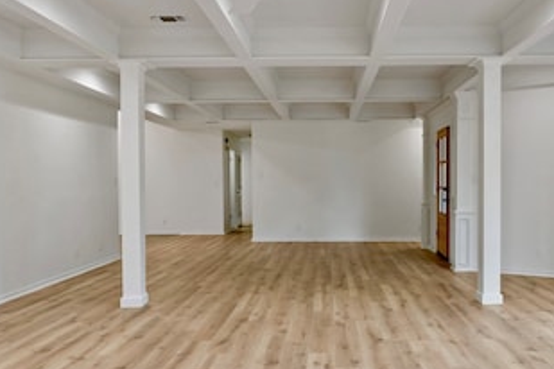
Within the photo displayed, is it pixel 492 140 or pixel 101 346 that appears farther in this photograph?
pixel 492 140

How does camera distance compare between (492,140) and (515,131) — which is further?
(515,131)

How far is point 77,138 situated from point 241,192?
21.8ft

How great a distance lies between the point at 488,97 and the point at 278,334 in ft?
10.9

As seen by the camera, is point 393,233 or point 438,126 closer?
point 438,126

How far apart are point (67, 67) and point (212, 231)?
6355 millimetres

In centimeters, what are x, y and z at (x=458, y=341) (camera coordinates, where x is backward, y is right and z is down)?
(-356, 151, 130)

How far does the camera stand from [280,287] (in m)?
5.74

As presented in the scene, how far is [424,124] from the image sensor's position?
8.61m

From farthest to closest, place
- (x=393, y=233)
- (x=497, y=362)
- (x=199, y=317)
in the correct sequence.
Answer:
(x=393, y=233) → (x=199, y=317) → (x=497, y=362)

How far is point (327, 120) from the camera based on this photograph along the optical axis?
9.87 meters

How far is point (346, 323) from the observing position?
13.6ft

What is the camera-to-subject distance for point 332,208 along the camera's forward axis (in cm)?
990

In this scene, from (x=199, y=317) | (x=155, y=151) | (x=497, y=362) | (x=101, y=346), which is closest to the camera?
(x=497, y=362)

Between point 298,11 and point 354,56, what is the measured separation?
762 millimetres

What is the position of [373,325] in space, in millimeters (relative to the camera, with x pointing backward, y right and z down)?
(-4061, 912, 1296)

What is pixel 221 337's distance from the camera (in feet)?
12.9

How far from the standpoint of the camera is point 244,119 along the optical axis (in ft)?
32.6

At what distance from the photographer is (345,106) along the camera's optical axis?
9.03m

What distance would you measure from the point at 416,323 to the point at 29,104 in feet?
17.1

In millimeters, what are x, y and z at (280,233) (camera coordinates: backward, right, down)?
(-10064, 155, 1099)

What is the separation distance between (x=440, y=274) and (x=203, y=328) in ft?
11.5

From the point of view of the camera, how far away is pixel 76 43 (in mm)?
4695
